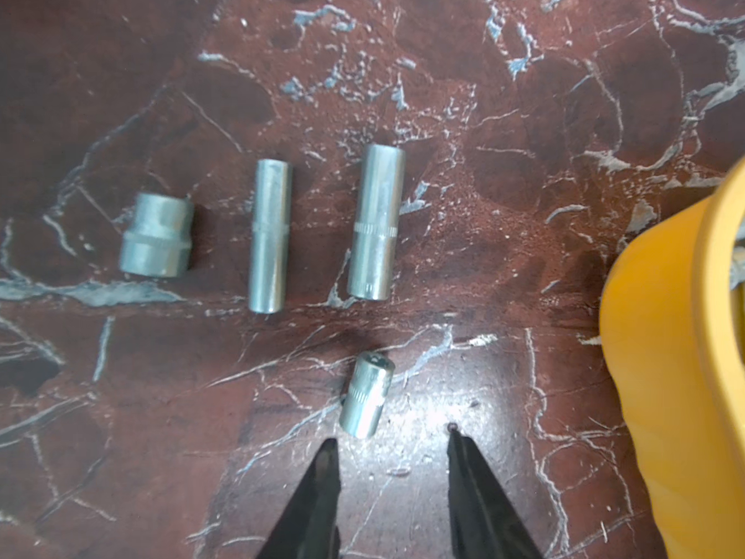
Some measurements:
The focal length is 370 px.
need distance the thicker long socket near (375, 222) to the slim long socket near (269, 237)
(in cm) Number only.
3.5
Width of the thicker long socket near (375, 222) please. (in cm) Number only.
1.5
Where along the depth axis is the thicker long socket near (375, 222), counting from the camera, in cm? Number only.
12.3
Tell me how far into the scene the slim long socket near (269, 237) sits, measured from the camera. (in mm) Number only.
121
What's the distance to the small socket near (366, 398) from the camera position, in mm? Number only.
127
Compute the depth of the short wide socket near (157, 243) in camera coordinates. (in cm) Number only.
11.1
